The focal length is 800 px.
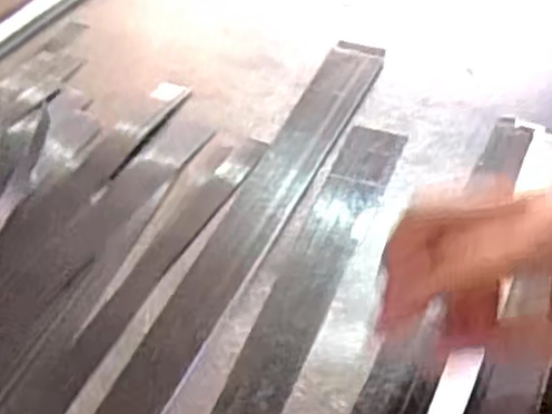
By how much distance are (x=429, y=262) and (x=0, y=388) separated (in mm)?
192

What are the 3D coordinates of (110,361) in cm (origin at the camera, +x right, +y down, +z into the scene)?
(-7.2, 6.8, 34.9)

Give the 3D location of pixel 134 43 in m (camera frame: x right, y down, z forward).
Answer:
(-0.098, -0.112, 0.552)

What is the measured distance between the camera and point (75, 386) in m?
0.340

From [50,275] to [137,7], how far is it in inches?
11.00

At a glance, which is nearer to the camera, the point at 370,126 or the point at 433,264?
the point at 433,264

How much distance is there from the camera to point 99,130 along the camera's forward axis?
48.0cm

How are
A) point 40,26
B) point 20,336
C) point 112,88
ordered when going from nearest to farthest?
point 20,336, point 112,88, point 40,26

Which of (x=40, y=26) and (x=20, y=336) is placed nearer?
(x=20, y=336)

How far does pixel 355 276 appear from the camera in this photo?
38.0cm

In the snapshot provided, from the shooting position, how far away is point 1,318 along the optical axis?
1.191 feet

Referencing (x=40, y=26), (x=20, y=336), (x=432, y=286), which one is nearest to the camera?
(x=432, y=286)

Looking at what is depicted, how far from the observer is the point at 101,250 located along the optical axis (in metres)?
0.403

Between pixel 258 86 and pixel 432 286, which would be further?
pixel 258 86

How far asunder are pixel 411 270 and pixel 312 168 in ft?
0.545

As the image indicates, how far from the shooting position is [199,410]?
0.325 metres

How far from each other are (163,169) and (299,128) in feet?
0.273

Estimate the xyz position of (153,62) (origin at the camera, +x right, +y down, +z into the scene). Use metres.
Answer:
(-0.082, -0.096, 0.532)

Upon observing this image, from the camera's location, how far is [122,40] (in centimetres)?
55.6

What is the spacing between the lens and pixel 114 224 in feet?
1.358

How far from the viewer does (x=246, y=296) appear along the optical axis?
376 mm

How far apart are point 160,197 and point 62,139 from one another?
8.0 centimetres

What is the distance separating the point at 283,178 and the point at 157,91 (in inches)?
4.55
